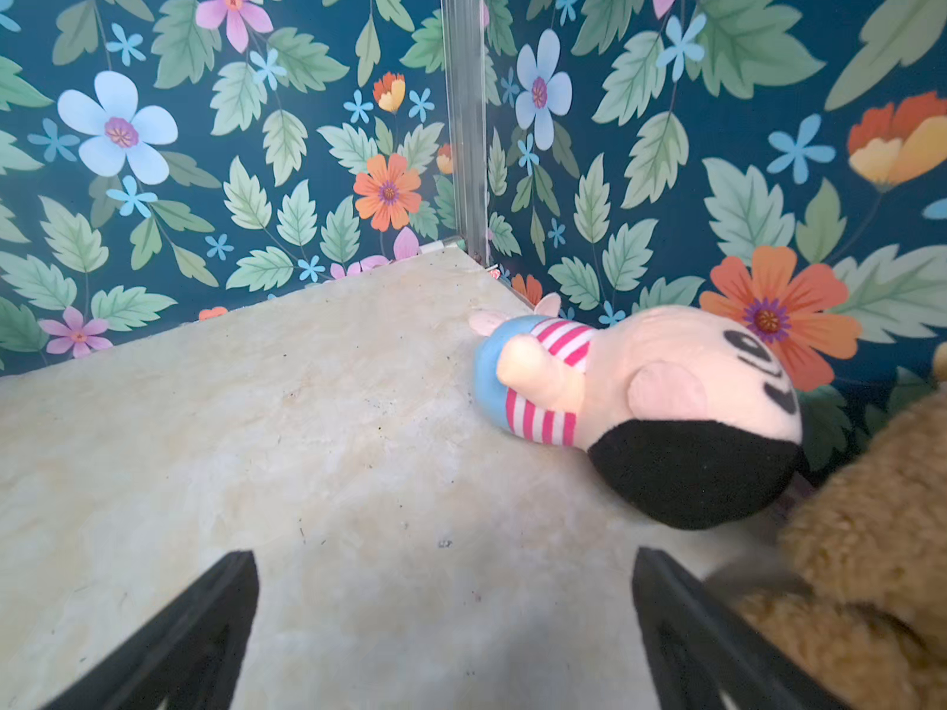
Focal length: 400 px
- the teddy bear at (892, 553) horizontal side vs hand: right
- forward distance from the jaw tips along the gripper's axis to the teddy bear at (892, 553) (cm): 3
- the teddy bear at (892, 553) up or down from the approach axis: down
